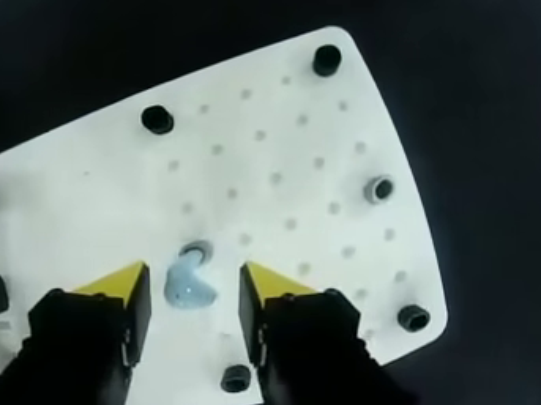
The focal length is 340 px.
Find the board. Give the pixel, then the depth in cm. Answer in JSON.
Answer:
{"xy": [272, 142], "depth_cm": 14.3}

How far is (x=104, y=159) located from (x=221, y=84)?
6.6 cm

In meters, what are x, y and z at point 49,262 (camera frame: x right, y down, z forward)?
(-0.107, 0.035, 0.139)

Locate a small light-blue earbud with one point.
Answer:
(188,281)

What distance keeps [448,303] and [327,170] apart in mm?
92

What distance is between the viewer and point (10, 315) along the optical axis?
5.39 inches

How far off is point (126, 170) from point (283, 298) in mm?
95

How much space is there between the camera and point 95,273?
0.139 m

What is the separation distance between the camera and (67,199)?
0.463 ft

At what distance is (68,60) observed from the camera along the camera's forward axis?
0.150 m

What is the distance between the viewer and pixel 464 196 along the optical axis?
14.6cm

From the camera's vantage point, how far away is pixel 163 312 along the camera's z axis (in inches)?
5.48

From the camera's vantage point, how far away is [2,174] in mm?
141

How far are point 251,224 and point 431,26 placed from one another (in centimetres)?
14.4

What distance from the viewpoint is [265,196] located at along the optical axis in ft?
0.466

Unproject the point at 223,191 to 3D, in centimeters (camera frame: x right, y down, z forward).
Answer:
(-2.0, -0.5, 14.2)
